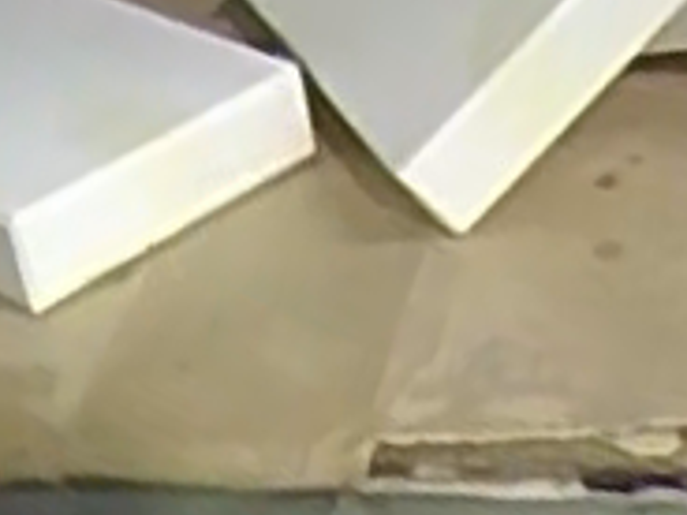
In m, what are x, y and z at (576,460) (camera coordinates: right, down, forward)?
(0.039, 0.034, 0.349)

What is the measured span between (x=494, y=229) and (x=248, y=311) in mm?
50

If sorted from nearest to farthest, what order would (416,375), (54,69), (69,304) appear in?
1. (416,375)
2. (69,304)
3. (54,69)

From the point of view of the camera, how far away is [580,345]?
14.45 inches

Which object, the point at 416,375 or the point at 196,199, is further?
the point at 196,199

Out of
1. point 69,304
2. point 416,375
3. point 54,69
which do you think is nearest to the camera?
point 416,375

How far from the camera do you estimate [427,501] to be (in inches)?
14.08

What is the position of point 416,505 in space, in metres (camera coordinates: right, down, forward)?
(0.012, 0.042, 0.358)

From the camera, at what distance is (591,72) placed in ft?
1.477

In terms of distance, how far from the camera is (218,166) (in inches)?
16.99

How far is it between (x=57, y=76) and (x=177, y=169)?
0.126 ft

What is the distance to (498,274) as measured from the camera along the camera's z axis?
0.395 m

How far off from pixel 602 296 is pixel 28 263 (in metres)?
0.108

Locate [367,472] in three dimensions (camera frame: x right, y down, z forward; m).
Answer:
(0.004, 0.036, 0.358)

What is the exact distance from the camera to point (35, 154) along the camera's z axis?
41.6 centimetres

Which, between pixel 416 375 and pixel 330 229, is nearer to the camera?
pixel 416 375

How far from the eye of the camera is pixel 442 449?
354mm

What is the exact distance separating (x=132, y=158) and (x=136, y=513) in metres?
0.074

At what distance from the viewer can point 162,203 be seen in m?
0.422

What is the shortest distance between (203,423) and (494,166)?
143 mm

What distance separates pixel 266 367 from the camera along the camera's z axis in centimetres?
38.8

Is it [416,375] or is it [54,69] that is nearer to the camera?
[416,375]

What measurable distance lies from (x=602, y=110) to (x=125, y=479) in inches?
5.52
